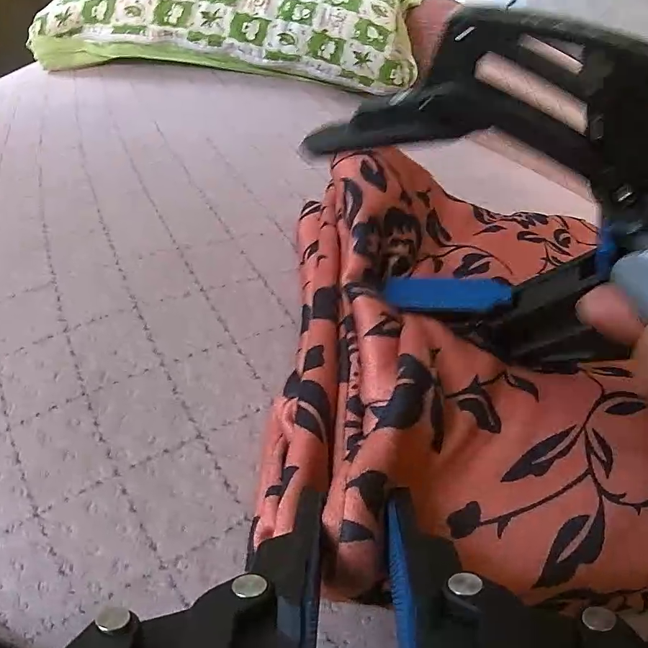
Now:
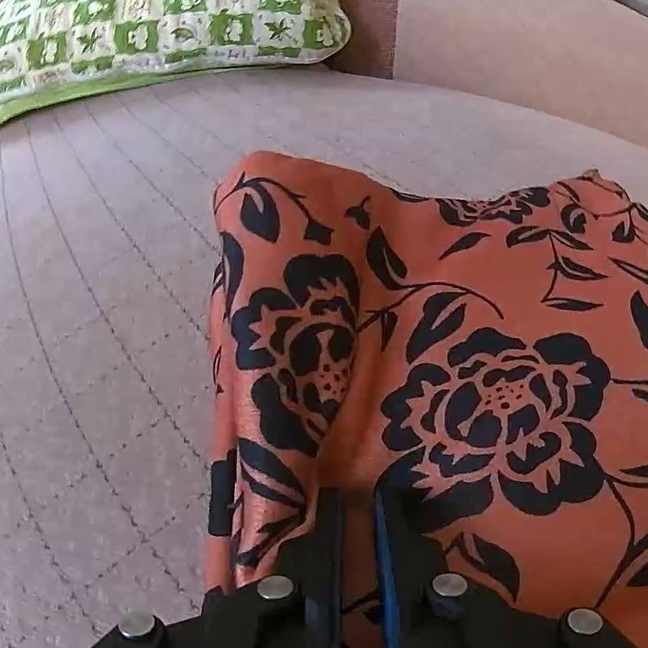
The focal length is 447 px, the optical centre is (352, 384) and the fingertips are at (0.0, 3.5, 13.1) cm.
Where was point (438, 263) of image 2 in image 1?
[471, 236]
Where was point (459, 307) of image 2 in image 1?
[485, 262]
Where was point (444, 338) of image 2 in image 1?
[476, 274]
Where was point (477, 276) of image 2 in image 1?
[496, 248]
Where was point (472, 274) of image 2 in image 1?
[493, 246]
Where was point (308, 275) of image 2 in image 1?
[395, 221]
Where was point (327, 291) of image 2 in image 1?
[404, 234]
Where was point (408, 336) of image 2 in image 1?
[451, 272]
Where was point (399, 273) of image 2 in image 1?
[445, 238]
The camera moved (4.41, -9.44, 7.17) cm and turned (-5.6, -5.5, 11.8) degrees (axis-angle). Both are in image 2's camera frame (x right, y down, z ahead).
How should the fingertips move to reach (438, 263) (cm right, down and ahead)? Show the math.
Match in image 1: (471, 236)
Lens distortion: too large to triangulate
Depth by eye ≈ 16.2 cm
Right of the camera ≈ 3.2 cm
Down from the camera ≈ -4.6 cm
Offset = (right, down, depth) − fingertips = (3.2, -4.6, 16.2) − (0.0, 3.5, 13.1) = (3.2, -8.1, 3.1) cm
If I closed now, would that point be between the fingertips? no
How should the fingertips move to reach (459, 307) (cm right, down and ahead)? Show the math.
Match in image 1: (485, 262)
Lens distortion: too large to triangulate
Depth by eye ≈ 15.1 cm
Right of the camera = (x − centre x) × depth / focal length = (459 − 352) × 15.1 / 447 = 3.6 cm
Down from the camera = (y − centre y) × depth / focal length = (307 − 384) × 15.1 / 447 = -2.6 cm
Offset = (right, down, depth) − fingertips = (3.6, -2.6, 15.1) − (0.0, 3.5, 13.1) = (3.6, -6.1, 2.0) cm
If I closed now, would that point be between the fingertips? no
